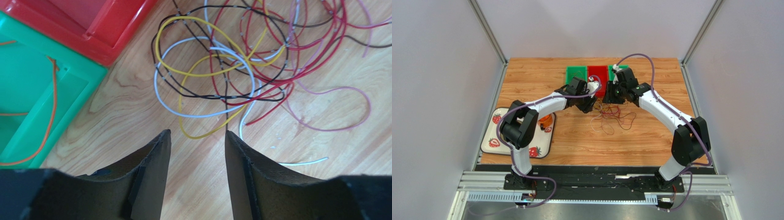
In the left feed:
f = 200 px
Q1. Robot, is the green bin at pixel (x=69, y=82) under 200 mm from your finger tips? Reply YES or NO.
A1. YES.

